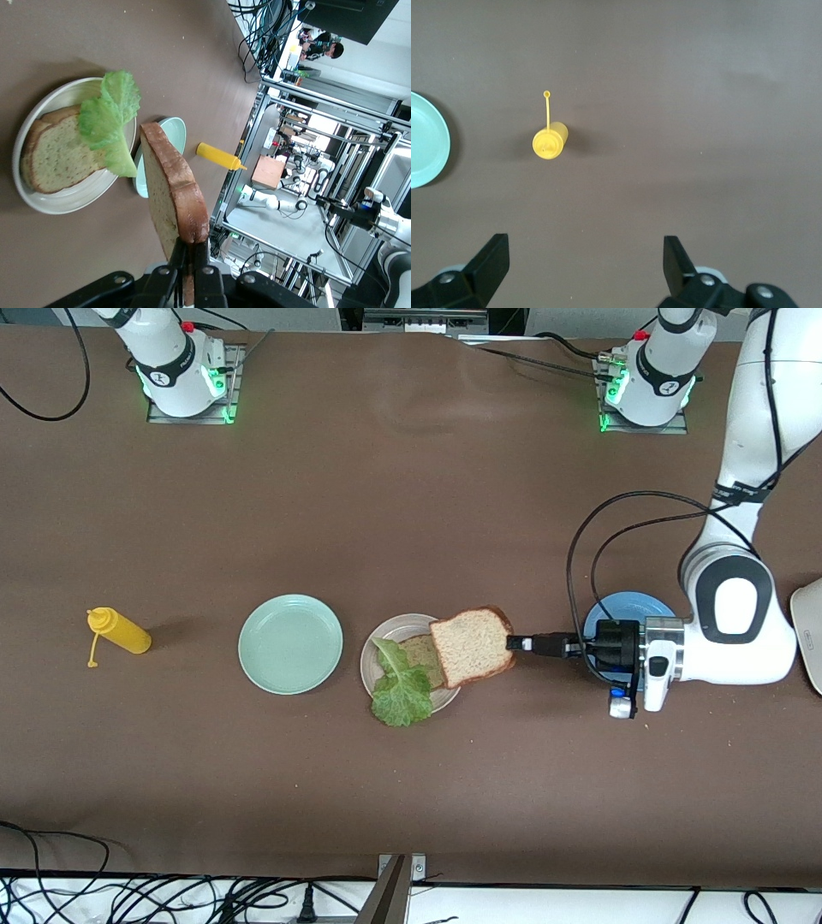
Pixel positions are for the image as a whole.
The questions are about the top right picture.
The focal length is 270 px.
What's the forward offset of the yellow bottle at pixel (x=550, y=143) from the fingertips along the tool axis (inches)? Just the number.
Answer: 9.5
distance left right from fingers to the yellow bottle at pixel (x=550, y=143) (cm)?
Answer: left 7.0
